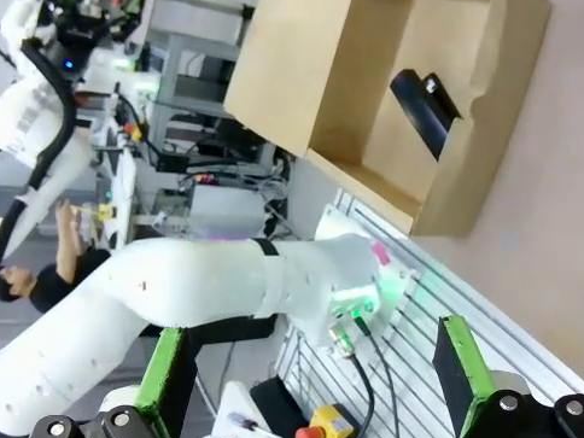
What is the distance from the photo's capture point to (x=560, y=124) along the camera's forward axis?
1.056 ft

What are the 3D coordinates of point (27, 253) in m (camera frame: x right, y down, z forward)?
(-2.865, 0.376, 4.177)

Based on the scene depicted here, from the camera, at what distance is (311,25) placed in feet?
1.560

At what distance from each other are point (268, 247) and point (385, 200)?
10.38 inches

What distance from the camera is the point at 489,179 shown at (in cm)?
37.7

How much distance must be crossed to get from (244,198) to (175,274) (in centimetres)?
177.1

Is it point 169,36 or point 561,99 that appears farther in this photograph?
point 169,36

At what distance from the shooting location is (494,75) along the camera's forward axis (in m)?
0.312

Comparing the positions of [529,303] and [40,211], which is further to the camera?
[40,211]

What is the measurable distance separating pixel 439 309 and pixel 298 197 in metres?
1.706

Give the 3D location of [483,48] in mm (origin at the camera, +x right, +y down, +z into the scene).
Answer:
(149, -132, 304)

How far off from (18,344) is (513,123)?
0.587 metres

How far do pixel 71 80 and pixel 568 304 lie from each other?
27.36 inches

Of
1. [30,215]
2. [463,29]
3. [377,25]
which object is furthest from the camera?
[30,215]

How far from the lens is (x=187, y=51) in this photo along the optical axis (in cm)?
189.7

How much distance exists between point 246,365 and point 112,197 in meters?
1.293

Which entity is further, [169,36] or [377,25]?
[169,36]

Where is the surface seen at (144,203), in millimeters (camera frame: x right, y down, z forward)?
(-728, -78, 2093)

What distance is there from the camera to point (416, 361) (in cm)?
61.9

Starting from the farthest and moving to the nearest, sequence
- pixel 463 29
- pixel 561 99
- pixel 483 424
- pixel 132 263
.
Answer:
pixel 132 263 > pixel 463 29 > pixel 561 99 > pixel 483 424

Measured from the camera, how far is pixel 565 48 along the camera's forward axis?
0.312 meters

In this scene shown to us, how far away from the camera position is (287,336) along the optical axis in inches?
36.30

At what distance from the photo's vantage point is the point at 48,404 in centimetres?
43.5
